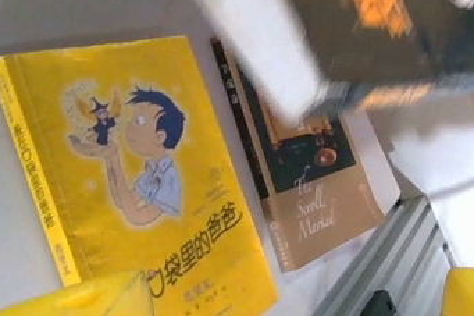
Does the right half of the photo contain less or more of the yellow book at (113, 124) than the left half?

less

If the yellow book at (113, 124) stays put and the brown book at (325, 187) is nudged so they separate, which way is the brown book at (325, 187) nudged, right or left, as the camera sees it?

right

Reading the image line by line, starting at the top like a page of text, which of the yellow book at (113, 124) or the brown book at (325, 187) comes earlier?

the yellow book

